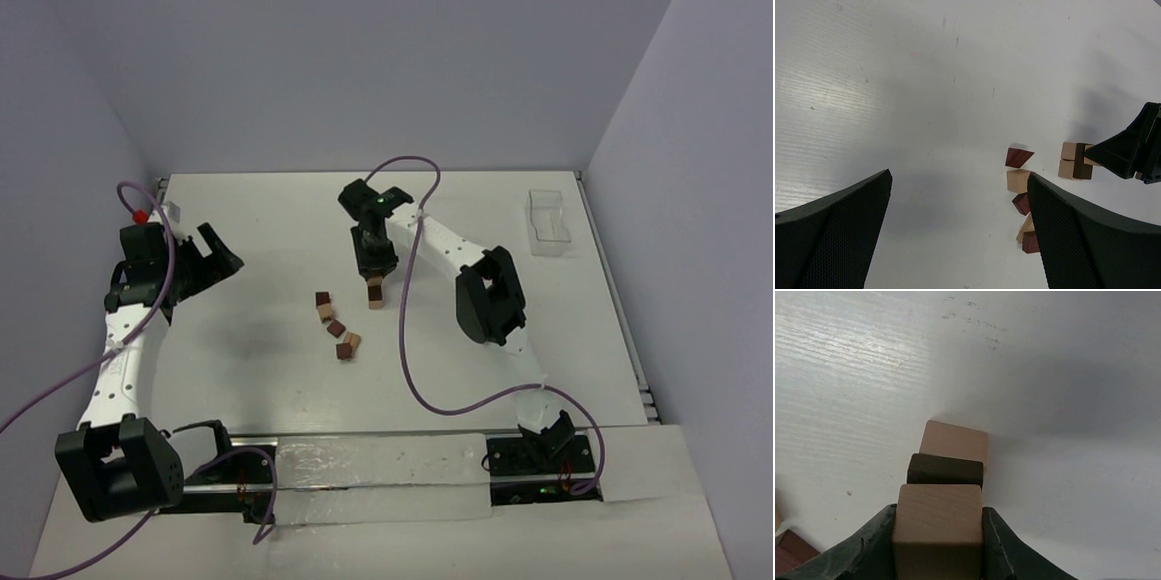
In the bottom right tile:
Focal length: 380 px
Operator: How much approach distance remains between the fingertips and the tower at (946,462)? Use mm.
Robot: 19 mm
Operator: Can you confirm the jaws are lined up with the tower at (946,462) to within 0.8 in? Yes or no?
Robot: yes
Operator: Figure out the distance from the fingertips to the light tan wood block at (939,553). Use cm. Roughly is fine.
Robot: 3 cm
